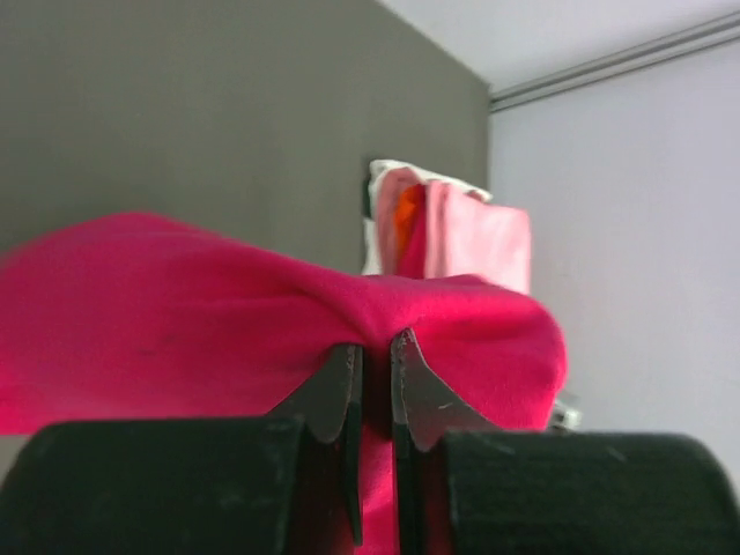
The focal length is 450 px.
How far off is pixel (59, 198) from whoever took this picture?
1) 65.6 centimetres 2) 35.2 centimetres
2
Which of these is closer to the viewer: pixel (200, 155) or pixel (324, 260)?
1) pixel (324, 260) 2) pixel (200, 155)
2
So how far away from us is pixel (650, 385) in this picture?
1) 132.5 centimetres 2) 66.7 centimetres 3) 263.3 centimetres
2
what depth is pixel (137, 26) at
1) 39.4 centimetres 2) 26.2 centimetres
1
i need the depth for pixel (678, 261)
1) 65.5 centimetres 2) 123.7 centimetres
1
Please tell me the depth of pixel (657, 417) as seen from the camera.
1) 109.5 centimetres 2) 65.8 centimetres
2
Find the real distance, not the image one, between pixel (324, 260) and pixel (200, 155).
1) 38.4 centimetres 2) 8.8 centimetres 3) 18.3 centimetres
3
